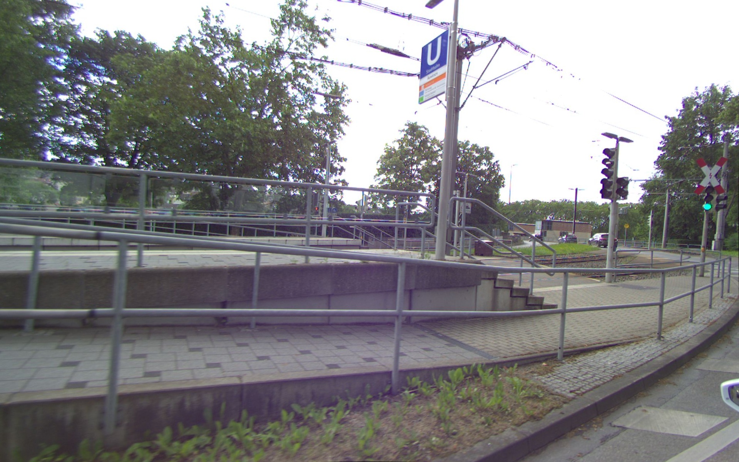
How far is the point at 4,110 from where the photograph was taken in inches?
995

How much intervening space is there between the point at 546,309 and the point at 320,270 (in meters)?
4.31

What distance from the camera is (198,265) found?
3987mm

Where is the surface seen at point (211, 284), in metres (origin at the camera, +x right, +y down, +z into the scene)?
(-1.63, 0.49, 3.84)

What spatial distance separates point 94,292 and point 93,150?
116 feet

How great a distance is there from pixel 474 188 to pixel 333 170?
15.4 metres

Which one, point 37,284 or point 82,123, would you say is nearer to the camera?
point 37,284

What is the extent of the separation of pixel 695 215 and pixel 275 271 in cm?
6917

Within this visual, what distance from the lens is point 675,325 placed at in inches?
228

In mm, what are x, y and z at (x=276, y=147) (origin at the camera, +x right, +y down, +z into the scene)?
(-5223, -4511, 20660)

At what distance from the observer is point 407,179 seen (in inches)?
1399

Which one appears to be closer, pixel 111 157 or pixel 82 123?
pixel 82 123

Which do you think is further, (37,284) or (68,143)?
(68,143)

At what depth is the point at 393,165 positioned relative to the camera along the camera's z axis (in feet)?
121

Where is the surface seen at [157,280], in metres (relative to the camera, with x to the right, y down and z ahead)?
(-2.05, 0.42, 3.62)

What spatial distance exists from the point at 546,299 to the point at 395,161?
3025 centimetres

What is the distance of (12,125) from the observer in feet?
82.7

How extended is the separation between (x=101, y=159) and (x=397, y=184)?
27714 mm

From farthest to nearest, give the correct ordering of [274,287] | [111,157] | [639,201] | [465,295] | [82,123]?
[639,201] > [111,157] > [82,123] > [465,295] > [274,287]

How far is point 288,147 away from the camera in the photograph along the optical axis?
2076 cm

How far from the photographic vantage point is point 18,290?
3115 millimetres

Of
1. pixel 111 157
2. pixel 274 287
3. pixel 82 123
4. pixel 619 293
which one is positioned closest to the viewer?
pixel 274 287

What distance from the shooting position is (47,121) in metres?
26.5
